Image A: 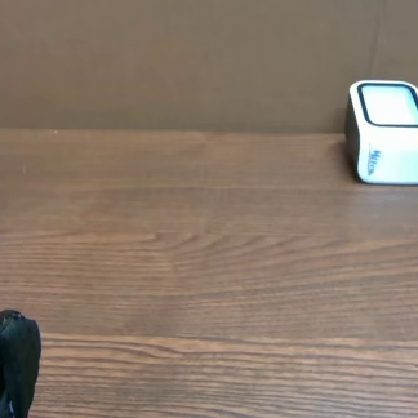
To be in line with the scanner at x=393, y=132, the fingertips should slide 184 mm right.
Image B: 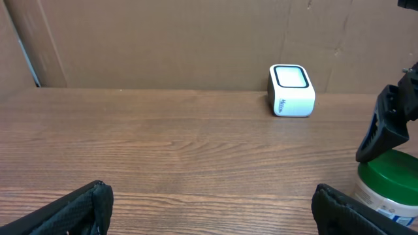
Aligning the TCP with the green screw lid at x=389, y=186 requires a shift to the right.
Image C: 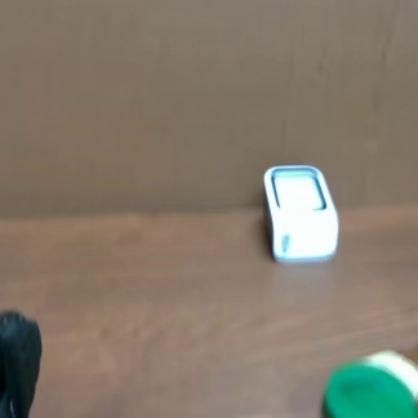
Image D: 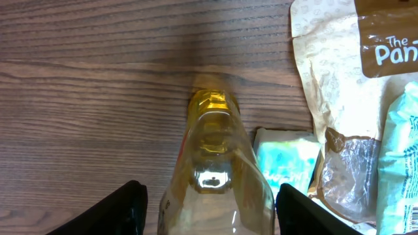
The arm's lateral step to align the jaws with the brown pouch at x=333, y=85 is 92 mm right.
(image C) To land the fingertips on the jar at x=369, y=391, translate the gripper 104 mm right, 202 mm down and 141 mm forward.
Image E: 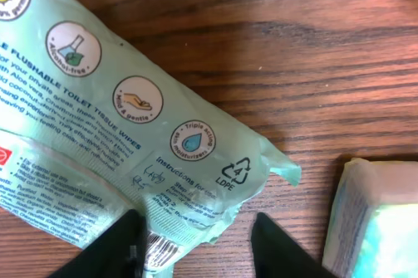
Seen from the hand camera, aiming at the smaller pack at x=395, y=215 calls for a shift up.
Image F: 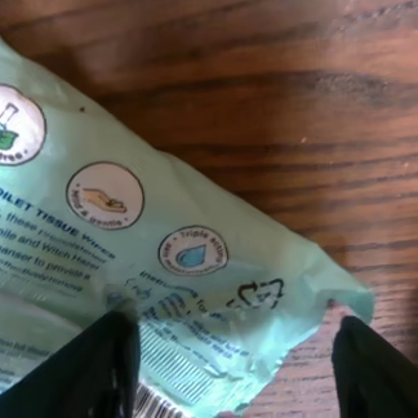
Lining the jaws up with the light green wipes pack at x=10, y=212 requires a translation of 40 mm left and 34 mm up.
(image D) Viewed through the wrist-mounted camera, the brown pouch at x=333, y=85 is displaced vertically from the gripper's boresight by 25 mm up.
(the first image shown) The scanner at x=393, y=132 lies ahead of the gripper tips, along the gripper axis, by 382 mm.
